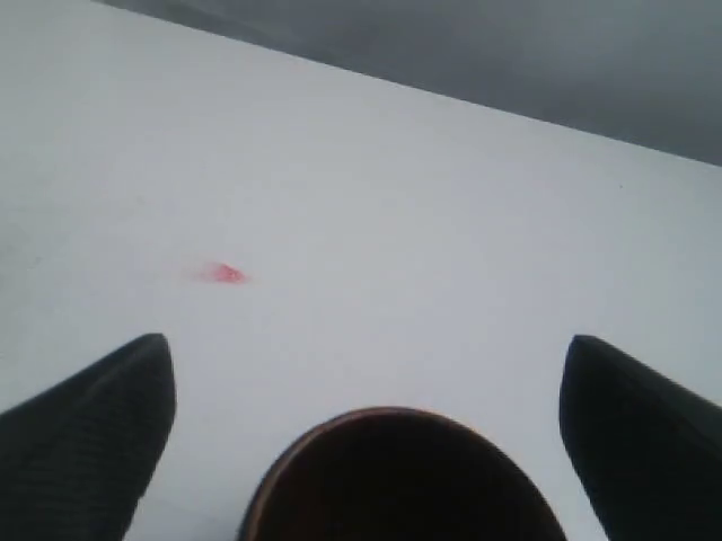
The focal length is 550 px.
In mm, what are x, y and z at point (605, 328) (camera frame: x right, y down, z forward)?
(127, 42, 291)

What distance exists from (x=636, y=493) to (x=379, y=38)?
592mm

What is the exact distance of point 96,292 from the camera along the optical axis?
24.8 cm

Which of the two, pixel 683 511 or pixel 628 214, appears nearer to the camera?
pixel 683 511

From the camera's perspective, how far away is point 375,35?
614 millimetres

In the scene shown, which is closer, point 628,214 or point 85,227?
point 85,227

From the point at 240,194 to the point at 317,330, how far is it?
0.370ft

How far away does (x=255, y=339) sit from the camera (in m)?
0.24

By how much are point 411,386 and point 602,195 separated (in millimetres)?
248

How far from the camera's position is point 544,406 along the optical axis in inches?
9.60

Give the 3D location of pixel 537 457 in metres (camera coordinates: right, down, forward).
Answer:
(0.071, 0.083, 0.223)

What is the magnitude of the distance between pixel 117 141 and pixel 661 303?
336 mm

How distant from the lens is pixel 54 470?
0.238ft

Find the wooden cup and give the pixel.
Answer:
(401, 485)

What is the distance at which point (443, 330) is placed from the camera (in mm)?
269

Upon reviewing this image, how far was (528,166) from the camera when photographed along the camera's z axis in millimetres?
423

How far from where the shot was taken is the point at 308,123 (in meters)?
0.41

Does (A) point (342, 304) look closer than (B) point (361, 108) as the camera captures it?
Yes
